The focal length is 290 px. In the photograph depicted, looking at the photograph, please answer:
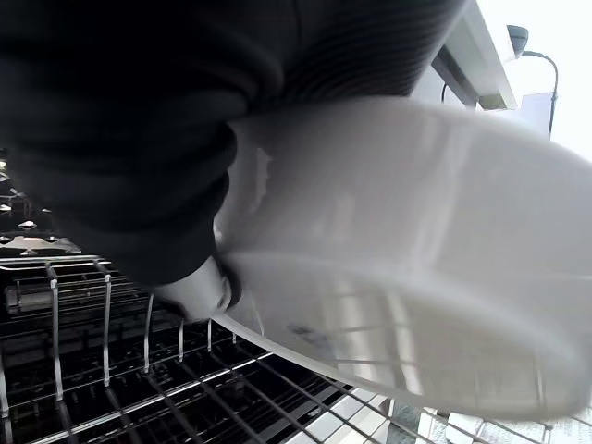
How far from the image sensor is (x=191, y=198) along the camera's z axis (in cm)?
6.4

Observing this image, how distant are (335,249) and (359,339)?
0.060m

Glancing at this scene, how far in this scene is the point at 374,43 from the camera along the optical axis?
0.072m

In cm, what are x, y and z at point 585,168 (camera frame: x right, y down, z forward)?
(7.5, -1.7, 7.1)

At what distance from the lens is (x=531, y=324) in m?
0.078

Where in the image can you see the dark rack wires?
[103, 369]

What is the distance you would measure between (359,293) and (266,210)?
42mm

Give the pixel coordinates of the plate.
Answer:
[415,267]

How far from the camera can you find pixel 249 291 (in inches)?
4.73

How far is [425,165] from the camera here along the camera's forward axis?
8.4 centimetres

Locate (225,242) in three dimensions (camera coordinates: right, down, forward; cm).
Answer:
(-1.9, 0.2, 9.6)

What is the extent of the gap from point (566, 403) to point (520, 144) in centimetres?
10.9

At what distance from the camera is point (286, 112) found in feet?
0.304

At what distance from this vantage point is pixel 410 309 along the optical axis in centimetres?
9.4

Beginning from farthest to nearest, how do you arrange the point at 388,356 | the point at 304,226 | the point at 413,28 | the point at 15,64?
the point at 388,356
the point at 304,226
the point at 413,28
the point at 15,64

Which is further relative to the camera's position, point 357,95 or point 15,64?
point 357,95

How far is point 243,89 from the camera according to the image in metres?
0.064

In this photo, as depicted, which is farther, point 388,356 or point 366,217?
point 388,356

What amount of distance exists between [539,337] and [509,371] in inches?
1.61
